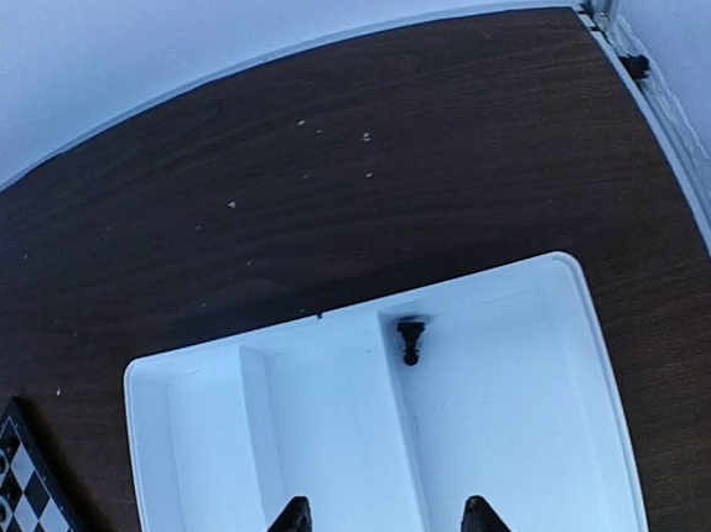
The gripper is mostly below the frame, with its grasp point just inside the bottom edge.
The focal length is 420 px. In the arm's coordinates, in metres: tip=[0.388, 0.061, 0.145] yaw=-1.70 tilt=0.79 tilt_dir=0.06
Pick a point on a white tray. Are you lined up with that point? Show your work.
White tray: pixel (309, 407)
Where the gripper would land, going straight down: (432, 475)
Error right in the picture ≈ -0.071 m
Error up in the picture ≈ 0.040 m
Picture right, in the arm's axes = (cos(yaw), sin(yaw)) = (cos(-1.70), sin(-1.70)) = (-0.129, -0.992)
Picture up, in the arm's axes = (-sin(yaw), cos(yaw)) = (0.992, -0.129)
Move = error right × picture right + error up × picture up = -0.071 × (-0.129, -0.992) + 0.040 × (0.992, -0.129) = (0.049, 0.065) m
Target = tip + move = (0.388, 0.061) + (0.049, 0.065) = (0.437, 0.126) m
Distance to move = √(0.049² + 0.065²) = 0.081 m
Lined up (within 0.02 m)? 0.081 ≥ 0.02, so no
